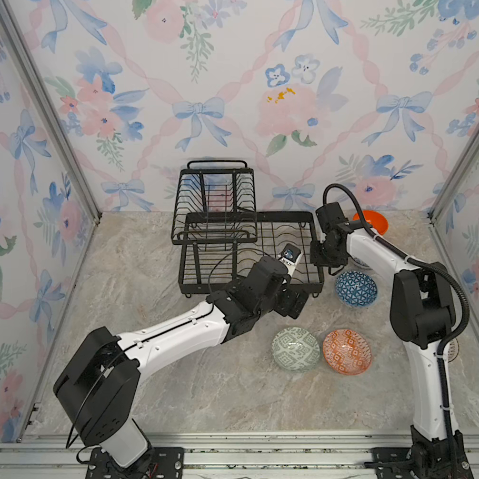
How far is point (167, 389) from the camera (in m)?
0.86
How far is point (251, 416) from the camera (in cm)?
82.1
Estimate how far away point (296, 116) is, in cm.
99.3
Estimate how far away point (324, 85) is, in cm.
92.2
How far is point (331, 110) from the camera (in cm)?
97.3
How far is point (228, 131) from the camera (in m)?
1.03
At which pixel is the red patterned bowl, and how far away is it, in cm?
(347, 353), 90.4 cm
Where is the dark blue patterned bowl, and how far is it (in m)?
(355, 289), 1.022 m
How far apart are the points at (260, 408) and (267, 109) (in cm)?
76.9
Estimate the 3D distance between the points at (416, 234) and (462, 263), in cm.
16.1
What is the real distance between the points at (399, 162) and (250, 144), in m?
0.47
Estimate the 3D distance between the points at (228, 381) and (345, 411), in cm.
28.4
